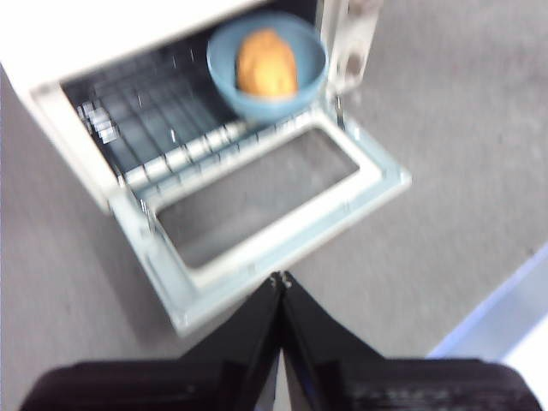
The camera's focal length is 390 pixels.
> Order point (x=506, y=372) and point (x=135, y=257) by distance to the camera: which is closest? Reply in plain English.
Point (x=506, y=372), I think.
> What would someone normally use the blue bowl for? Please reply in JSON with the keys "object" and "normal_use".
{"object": "blue bowl", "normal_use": "holding or serving food"}
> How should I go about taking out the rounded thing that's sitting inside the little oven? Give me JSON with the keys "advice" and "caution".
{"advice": "Grip the blue bowl by its rim, keep it level so the orange-brown item stays in it, and draw it out over the open door.", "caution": "Check that the bowl and oven aren't hot first, and avoid pressing down on the open door."}
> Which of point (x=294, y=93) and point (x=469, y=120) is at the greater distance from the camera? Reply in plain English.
It's point (x=469, y=120).
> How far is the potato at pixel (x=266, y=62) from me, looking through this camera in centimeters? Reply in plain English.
It's about 40cm away.
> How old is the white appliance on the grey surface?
The photo doesn't show how old the appliance is, so I can't tell.
